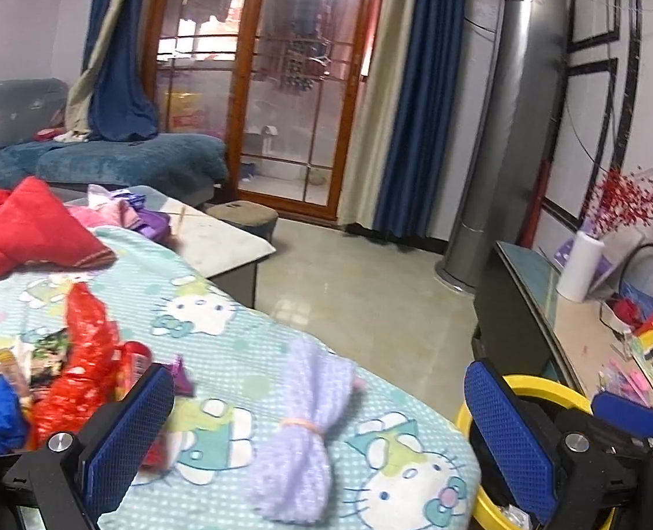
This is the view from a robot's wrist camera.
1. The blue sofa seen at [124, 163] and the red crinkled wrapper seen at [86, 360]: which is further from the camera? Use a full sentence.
Depth comparison of the blue sofa seen at [124, 163] and the red crinkled wrapper seen at [86, 360]: the farther is the blue sofa.
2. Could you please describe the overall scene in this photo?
This is a living room with a sofa, dark blue and cream curtains, and wood-framed glass doors at the back. In the foreground, a surface covered with a cartoon cat cloth holds a bundled lavender fabric, a red cushion and assorted packages. On the right, a cabinet holds a white vase with red sprigs and other small items.
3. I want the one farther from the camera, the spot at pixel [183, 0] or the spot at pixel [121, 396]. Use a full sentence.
Comparing the spot at pixel [183, 0] with the spot at pixel [121, 396], the object at greater depth is the spot at pixel [183, 0].
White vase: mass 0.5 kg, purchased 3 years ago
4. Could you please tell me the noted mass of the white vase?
0.5 kg
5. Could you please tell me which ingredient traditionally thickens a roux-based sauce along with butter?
Flour
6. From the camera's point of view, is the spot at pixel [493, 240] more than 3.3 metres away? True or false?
False.
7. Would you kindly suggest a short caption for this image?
A robot gripper's view of a cluttered home living room.
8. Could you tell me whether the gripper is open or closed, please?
It is open.
